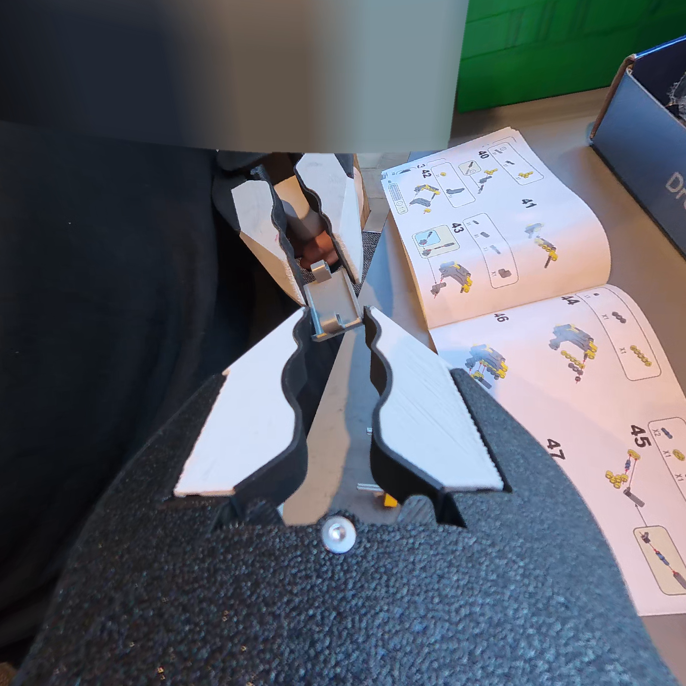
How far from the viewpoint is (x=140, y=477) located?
0.211 feet

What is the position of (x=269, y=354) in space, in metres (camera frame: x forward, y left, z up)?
(0.103, 0.025, -0.004)

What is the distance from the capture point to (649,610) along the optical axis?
0.154m

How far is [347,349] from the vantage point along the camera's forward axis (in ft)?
0.827

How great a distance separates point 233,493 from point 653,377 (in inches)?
9.49

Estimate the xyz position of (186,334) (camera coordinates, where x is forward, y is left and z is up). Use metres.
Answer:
(0.218, 0.114, 0.007)

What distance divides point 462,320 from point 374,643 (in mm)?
219

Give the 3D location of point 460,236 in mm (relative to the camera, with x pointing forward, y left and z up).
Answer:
(235, -92, 83)

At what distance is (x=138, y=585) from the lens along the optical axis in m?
0.045

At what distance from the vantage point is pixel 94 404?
16.7 cm

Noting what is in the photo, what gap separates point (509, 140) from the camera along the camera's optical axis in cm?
28.2

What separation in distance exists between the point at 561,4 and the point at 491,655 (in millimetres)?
382

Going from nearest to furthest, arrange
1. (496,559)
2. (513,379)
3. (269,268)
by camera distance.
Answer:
(496,559)
(269,268)
(513,379)

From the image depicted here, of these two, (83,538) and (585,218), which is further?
(585,218)

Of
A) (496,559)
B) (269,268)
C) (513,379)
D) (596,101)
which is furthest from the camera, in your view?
(596,101)

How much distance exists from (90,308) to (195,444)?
151mm

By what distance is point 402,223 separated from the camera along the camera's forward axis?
0.864ft

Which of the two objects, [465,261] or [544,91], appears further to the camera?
[544,91]

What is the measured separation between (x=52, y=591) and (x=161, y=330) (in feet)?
0.539

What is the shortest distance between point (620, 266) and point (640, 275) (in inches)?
0.51

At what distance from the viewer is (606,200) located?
23.9 cm

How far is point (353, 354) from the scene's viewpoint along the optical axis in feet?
0.819
